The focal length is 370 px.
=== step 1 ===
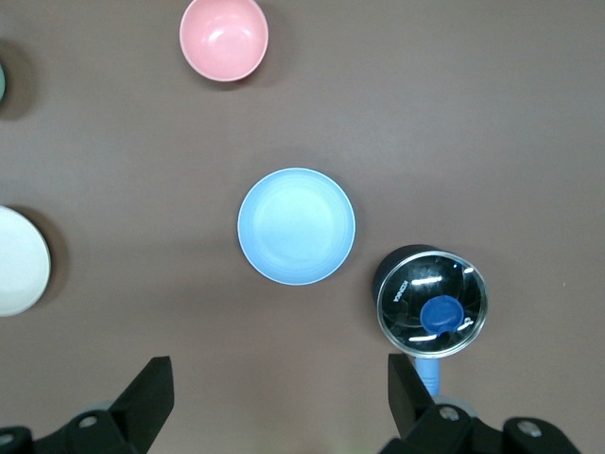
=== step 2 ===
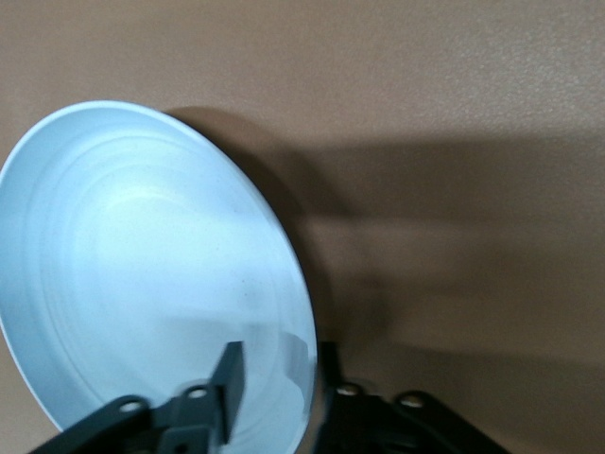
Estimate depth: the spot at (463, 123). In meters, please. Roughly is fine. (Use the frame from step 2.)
0.12 meters from the camera.
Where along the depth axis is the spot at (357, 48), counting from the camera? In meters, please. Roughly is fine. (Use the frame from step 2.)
Roughly 0.13 meters from the viewpoint.
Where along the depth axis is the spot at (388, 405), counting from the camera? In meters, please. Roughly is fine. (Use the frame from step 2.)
That's 0.12 meters.
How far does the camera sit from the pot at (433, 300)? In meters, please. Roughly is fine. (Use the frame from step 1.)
Roughly 0.55 meters from the viewpoint.
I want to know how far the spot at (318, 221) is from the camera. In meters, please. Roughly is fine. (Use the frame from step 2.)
About 0.15 meters from the camera.
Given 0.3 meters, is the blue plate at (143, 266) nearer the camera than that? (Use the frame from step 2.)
yes
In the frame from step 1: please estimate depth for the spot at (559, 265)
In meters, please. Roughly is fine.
The depth is 0.63 meters.
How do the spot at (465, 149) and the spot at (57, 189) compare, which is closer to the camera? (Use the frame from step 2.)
Going with the spot at (465, 149).
